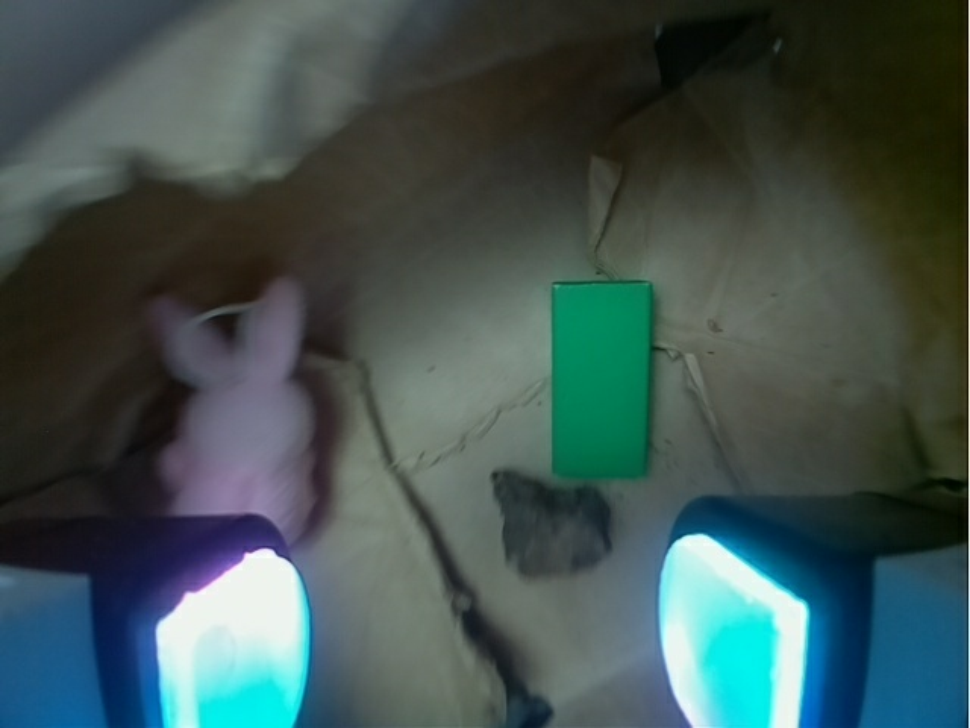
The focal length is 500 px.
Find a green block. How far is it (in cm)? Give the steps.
Pixel: (602, 379)
Edges: (600, 480), (603, 281)
Apparent span = √((603 − 600)² + (480 − 281)²) = 199 px
Actual span ≈ 6.1 cm
Distance from the camera = focal length × actual span ÷ apparent span = 500 × 6.1 ÷ 199 = 15.3 cm
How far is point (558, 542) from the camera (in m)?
0.15
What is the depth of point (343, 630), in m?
0.18
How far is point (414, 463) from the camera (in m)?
0.18
